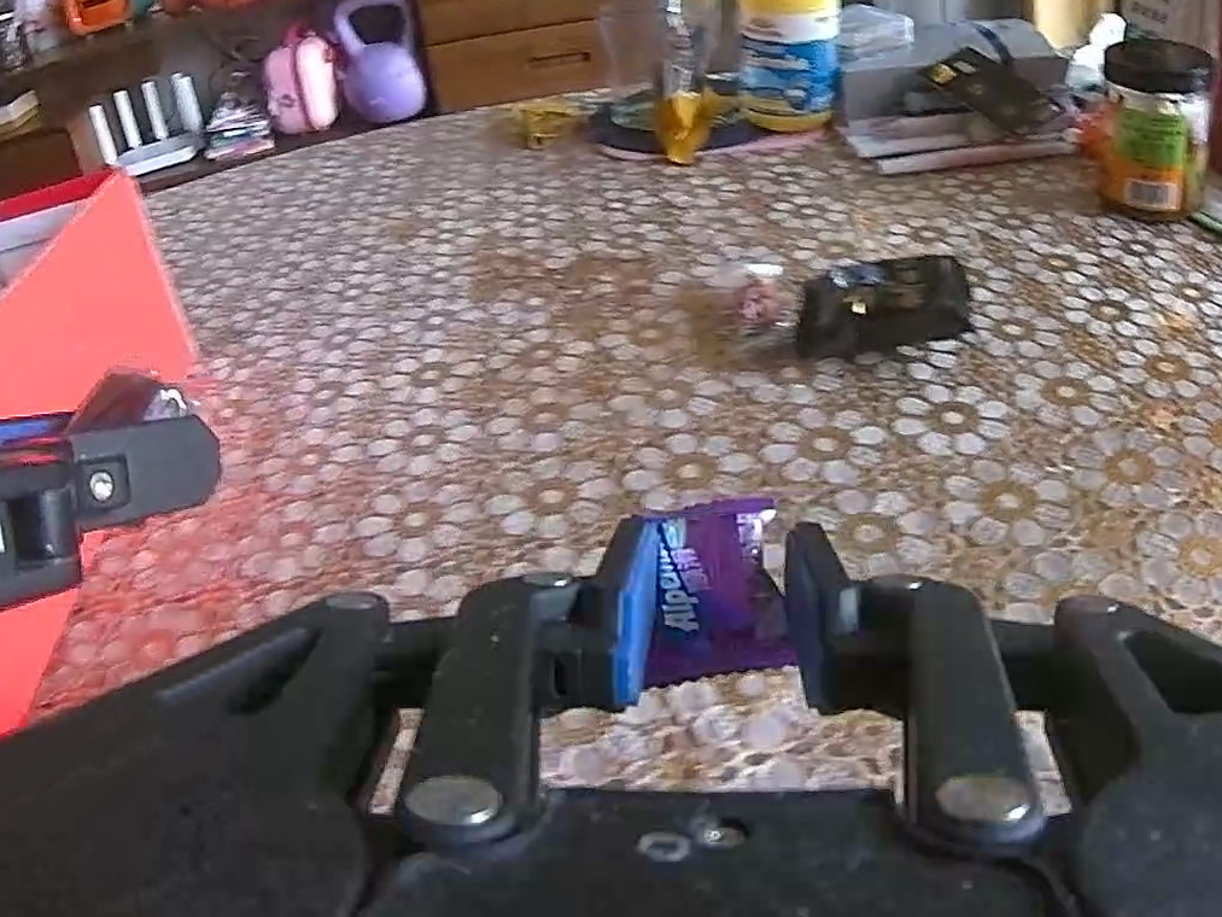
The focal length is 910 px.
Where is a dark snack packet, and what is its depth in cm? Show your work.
Location: (864, 308)
Edges: (798, 315), (969, 298)
Apparent size = √((969 − 798)² + (315 − 298)²) = 172 px
True size ≈ 6.7 cm
Depth = focal length × true size ÷ apparent size = 910 × 6.7 ÷ 172 = 35.4 cm
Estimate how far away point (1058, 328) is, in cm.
36.2
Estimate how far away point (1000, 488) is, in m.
0.287
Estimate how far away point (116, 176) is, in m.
0.323
